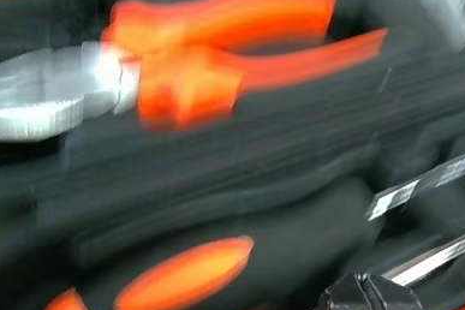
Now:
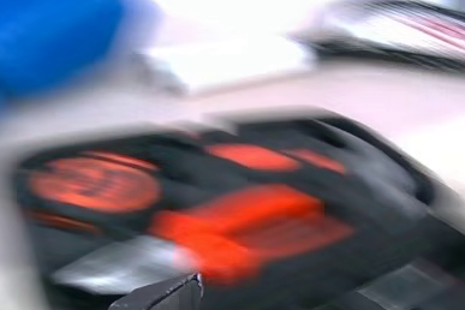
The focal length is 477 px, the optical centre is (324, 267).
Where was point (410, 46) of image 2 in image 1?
out of view
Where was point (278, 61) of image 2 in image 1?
out of view
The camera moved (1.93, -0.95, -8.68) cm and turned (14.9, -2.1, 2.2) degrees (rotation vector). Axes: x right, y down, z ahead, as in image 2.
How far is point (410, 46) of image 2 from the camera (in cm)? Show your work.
Same point in image 1: out of view, so can't triangulate
Depth ≈ 52.7 cm
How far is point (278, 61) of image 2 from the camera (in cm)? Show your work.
Same point in image 1: out of view, so can't triangulate
Depth ≈ 43.8 cm
